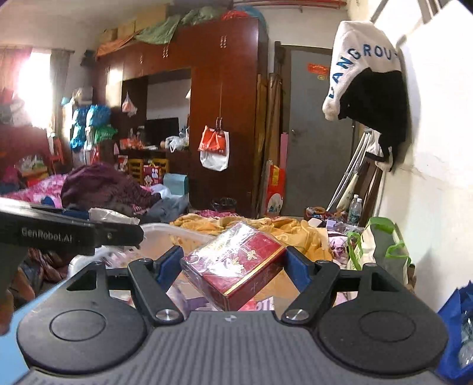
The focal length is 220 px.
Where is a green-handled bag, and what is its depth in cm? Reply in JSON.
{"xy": [380, 245], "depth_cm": 57.6}
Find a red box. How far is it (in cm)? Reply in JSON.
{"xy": [233, 266], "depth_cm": 11.1}
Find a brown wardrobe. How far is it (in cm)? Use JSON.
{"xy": [225, 55], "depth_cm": 205.8}
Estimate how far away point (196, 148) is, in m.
2.459
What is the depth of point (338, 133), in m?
2.238
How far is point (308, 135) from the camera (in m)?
2.344
